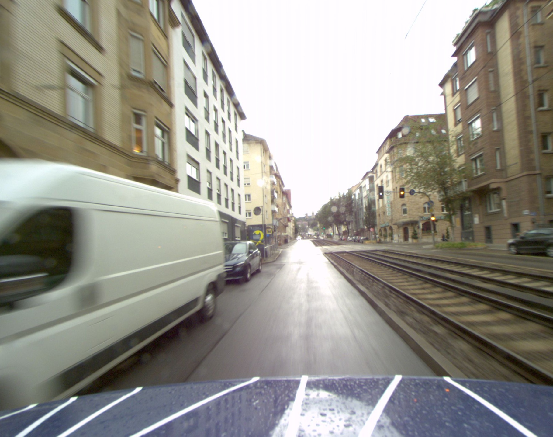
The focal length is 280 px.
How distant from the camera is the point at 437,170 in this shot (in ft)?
77.6

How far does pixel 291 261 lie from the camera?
19047 millimetres

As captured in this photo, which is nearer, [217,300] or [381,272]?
[217,300]

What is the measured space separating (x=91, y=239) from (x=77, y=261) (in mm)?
283

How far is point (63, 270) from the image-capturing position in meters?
2.90

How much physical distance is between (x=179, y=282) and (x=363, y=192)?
7632 cm

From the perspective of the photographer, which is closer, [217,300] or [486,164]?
[217,300]

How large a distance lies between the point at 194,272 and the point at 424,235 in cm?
4710

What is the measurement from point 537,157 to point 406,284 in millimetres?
17559

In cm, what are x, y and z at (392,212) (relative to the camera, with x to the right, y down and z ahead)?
(2211, -117, 5044)

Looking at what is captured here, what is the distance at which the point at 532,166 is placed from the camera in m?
18.3

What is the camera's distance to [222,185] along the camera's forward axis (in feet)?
79.5

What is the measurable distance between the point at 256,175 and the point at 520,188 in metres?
36.7

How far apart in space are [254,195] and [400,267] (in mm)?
35241

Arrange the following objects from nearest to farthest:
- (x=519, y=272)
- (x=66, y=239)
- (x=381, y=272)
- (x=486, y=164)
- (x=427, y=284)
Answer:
(x=66, y=239) → (x=427, y=284) → (x=519, y=272) → (x=381, y=272) → (x=486, y=164)

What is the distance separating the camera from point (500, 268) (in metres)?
12.0

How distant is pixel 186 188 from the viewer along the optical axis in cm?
1702

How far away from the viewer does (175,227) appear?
458cm

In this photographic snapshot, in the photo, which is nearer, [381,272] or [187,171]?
[381,272]

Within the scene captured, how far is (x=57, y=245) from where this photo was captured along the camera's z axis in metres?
2.94

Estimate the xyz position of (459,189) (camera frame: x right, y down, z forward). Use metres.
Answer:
(15.77, -2.48, 22.33)

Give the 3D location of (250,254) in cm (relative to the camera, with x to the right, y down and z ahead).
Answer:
(-97, 148, 1136)

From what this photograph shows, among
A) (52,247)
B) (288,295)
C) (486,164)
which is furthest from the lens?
(486,164)
